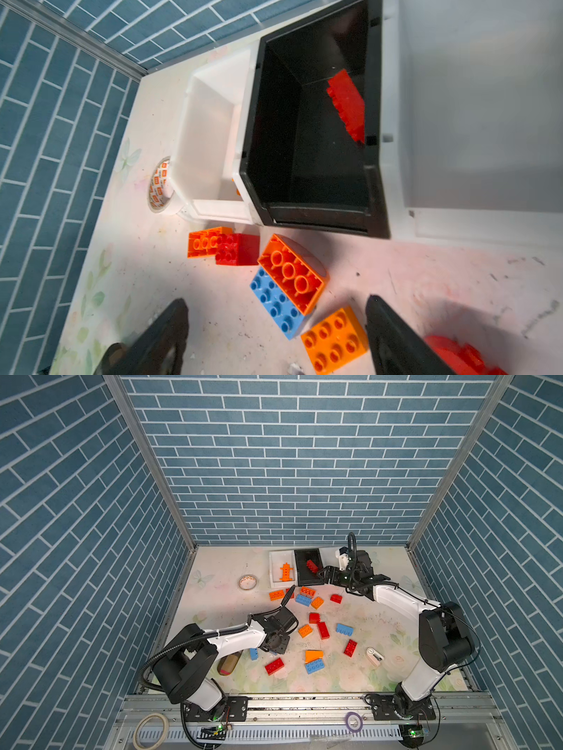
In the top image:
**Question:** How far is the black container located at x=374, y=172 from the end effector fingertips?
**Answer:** 10.4 cm.

